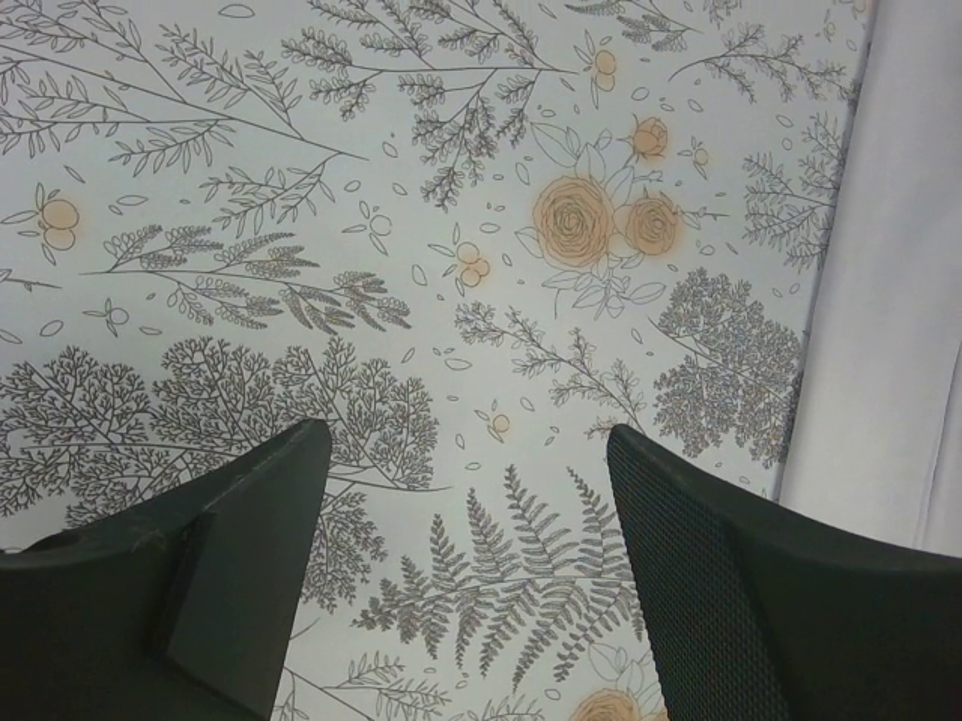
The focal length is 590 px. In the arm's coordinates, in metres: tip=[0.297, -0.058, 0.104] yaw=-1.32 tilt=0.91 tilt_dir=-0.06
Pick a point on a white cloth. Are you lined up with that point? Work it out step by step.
White cloth: pixel (874, 469)
Spot straight below the gripper: (383, 406)
Gap right in the image: about 0.281 m
Gap up in the image: about -0.042 m
Image right, in the arm's axes = (cos(yaw), sin(yaw)) = (cos(-1.32), sin(-1.32)) = (0.248, -0.969)
Image up, in the arm's axes = (-sin(yaw), cos(yaw)) = (0.969, 0.248)
Move = gap right * image right + gap up * image up = 0.281 * (0.248, -0.969) + (-0.042) * (0.969, 0.248) = (0.029, -0.283) m
Target = tip + move = (0.297, -0.058) + (0.029, -0.283) = (0.326, -0.341) m
Distance to move = sqrt(0.029^2 + (-0.283)^2) = 0.284 m
Lined up (within 0.02 m)? 0.284 >= 0.02, so no
